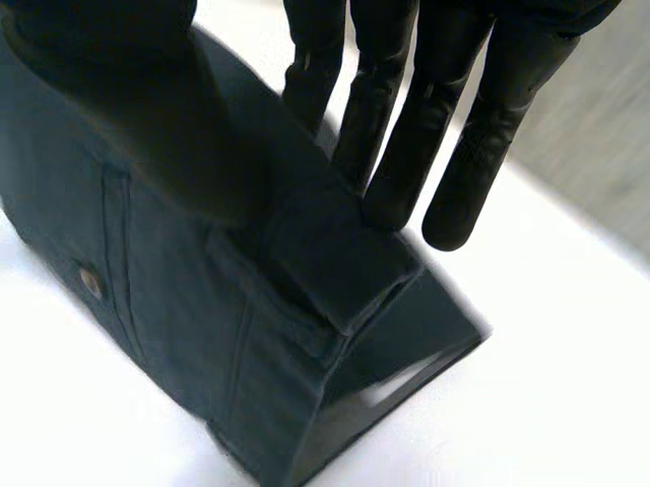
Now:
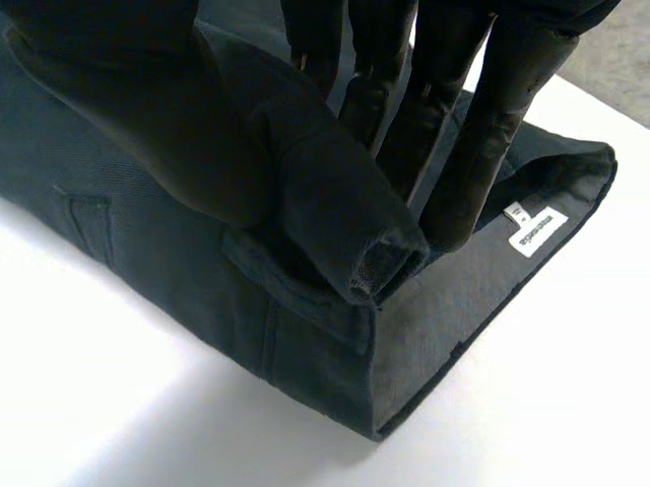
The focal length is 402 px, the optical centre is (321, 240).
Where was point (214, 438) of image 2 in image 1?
out of view
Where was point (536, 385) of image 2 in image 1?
out of view
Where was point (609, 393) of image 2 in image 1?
out of view
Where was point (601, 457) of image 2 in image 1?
out of view
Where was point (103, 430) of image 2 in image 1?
out of view
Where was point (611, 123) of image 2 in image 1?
[584, 237]
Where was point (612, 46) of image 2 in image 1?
[587, 164]
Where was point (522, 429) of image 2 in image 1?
out of view
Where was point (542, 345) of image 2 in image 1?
out of view
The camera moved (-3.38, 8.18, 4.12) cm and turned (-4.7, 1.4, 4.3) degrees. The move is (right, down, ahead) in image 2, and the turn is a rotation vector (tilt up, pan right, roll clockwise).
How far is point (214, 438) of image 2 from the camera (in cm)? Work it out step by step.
In image 1: out of view, so can't triangulate
Depth ≈ 14.3 cm
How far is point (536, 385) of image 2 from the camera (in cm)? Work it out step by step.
In image 1: out of view, so can't triangulate
Depth ≈ 19.2 cm
